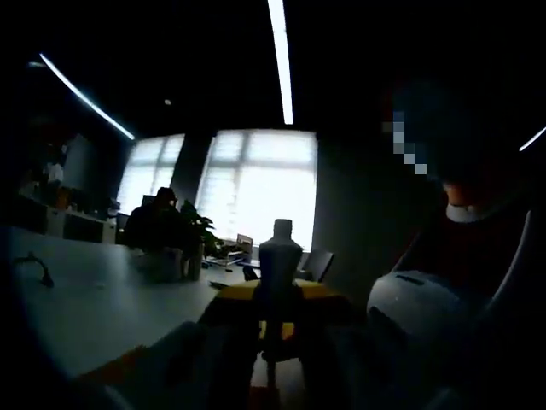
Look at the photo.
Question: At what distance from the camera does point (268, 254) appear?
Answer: Approximately 9.7 centimetres

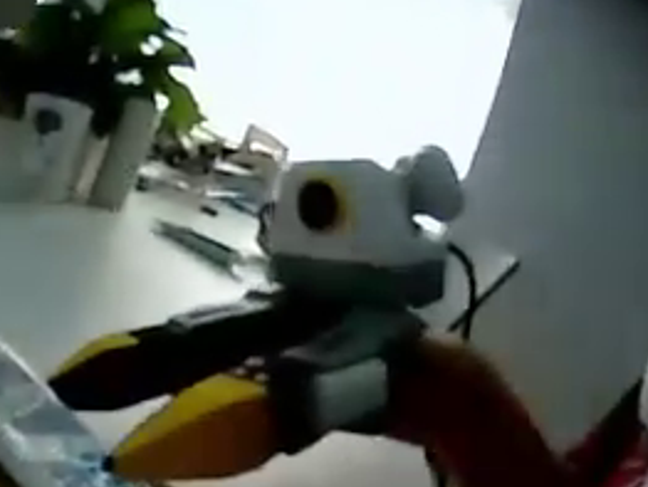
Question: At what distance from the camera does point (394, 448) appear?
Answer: Approximately 35.4 centimetres

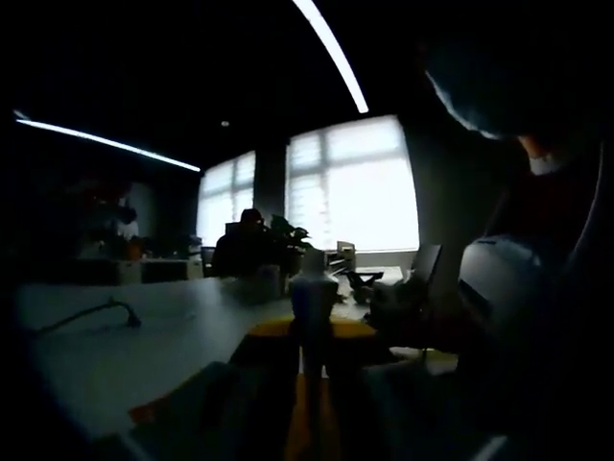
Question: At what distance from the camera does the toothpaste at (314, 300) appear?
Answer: Approximately 9.5 centimetres

